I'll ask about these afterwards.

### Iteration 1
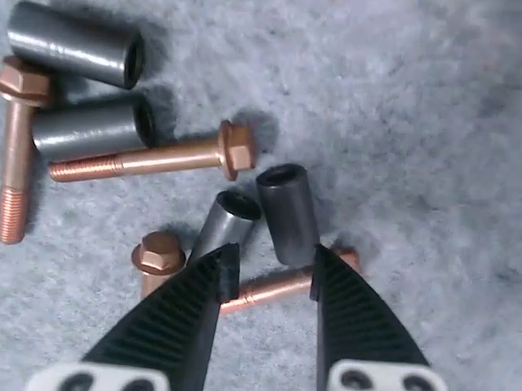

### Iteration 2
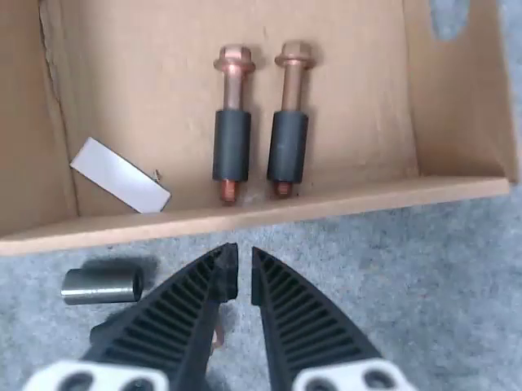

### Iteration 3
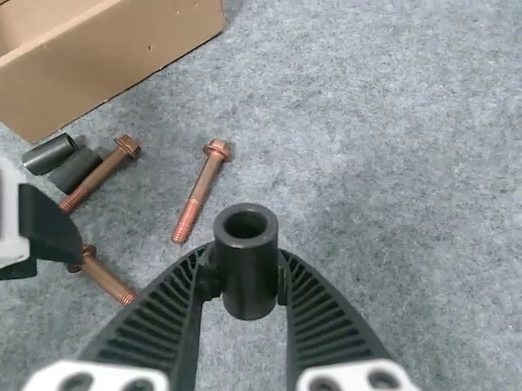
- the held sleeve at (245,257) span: 41 mm.
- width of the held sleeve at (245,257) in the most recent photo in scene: 19 mm.
